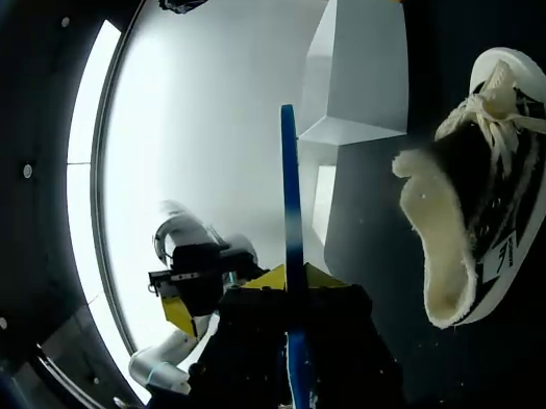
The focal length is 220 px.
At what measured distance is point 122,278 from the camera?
66.22 inches

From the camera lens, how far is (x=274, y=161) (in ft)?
4.93

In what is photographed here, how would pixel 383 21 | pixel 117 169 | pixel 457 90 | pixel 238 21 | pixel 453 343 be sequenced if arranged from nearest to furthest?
pixel 453 343, pixel 457 90, pixel 383 21, pixel 238 21, pixel 117 169

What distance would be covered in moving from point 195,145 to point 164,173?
334 mm

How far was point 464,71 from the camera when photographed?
148mm

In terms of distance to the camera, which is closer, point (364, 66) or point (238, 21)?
point (364, 66)

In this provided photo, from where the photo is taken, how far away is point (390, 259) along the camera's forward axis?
0.32 m

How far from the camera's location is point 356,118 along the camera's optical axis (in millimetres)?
287

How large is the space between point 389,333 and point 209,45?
1830 millimetres

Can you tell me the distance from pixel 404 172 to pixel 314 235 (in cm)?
159.1

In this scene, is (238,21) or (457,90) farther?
(238,21)

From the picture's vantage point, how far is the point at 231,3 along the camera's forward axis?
1.16 metres

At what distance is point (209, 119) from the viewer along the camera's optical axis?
56.19 inches

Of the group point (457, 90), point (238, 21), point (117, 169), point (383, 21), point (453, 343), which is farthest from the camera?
point (117, 169)

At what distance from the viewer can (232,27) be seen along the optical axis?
122.4cm

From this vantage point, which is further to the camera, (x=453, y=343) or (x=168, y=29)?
(x=168, y=29)

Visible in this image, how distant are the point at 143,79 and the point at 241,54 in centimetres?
84.0

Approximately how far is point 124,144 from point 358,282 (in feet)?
6.09

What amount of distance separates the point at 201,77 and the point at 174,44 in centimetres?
44.1

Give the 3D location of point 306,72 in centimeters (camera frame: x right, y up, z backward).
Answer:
(9.7, 41.2, -59.4)

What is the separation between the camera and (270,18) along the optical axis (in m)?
1.19

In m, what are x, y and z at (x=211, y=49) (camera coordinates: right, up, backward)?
(-0.494, 1.119, -1.282)

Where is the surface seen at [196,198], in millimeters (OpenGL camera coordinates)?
(-569, 40, -1569)
